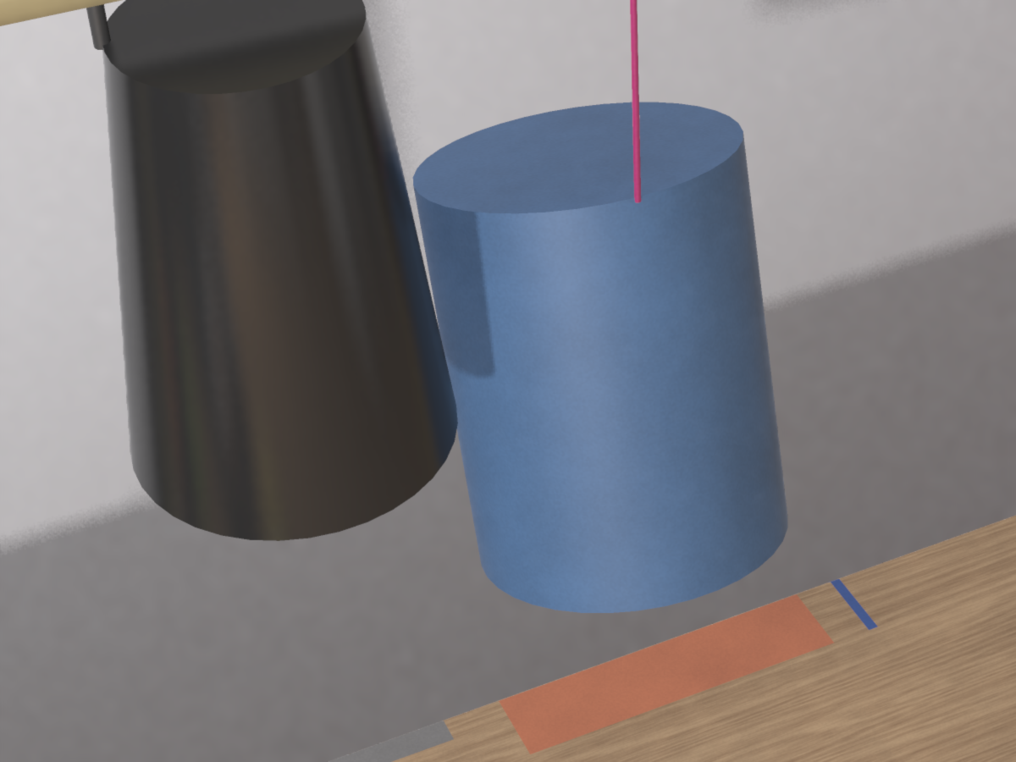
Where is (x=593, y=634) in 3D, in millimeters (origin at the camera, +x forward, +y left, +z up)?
(1290, -50, -149)

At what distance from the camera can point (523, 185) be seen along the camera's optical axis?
511mm

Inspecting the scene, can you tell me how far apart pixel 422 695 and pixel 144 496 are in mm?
245

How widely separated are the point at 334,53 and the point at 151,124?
37mm

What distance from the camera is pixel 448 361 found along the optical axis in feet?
1.76

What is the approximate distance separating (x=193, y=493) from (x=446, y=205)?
0.09m

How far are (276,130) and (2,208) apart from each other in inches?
23.00

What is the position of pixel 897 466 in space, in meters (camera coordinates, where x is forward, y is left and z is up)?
(1.314, -0.232, -0.051)

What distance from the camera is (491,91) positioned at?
1038mm

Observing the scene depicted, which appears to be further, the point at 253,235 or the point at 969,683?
the point at 969,683

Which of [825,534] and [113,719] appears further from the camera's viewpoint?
[825,534]

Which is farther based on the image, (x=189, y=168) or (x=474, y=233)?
(x=474, y=233)

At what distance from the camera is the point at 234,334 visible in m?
0.44

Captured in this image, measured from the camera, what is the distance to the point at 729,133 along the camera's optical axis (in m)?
0.52

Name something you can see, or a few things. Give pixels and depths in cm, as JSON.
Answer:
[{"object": "mug", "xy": [607, 354], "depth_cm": 50.4}]

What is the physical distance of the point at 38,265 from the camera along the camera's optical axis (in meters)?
0.99

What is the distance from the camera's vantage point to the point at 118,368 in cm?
104.3

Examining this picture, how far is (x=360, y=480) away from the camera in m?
0.46
